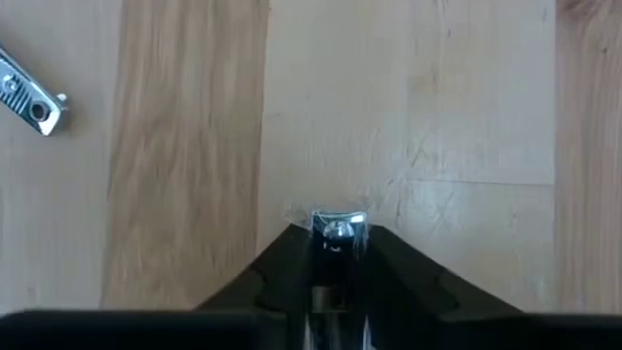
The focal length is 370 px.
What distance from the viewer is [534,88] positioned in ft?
0.370

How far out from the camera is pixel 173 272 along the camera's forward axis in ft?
0.361

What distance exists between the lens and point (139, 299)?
110mm

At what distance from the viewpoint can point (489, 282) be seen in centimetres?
10.9

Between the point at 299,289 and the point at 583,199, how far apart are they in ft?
0.300

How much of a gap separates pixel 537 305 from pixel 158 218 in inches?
4.47

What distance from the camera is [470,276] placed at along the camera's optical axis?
109 mm

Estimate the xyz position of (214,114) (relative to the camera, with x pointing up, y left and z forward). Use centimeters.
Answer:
(1.8, 3.0, 11.3)

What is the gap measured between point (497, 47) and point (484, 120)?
0.023 metres

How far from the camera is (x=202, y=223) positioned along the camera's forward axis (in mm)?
111

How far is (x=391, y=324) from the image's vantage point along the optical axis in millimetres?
78

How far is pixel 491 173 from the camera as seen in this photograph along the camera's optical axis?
0.111 metres

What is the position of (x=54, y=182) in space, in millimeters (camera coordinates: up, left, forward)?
(-2, 79, 113)

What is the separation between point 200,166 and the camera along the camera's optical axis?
0.112 metres

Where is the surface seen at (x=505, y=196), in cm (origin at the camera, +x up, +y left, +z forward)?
(-0.6, -5.7, 11.0)

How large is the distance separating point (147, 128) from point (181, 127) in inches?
0.41

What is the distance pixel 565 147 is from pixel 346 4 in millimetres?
78

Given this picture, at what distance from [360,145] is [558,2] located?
7.5 centimetres
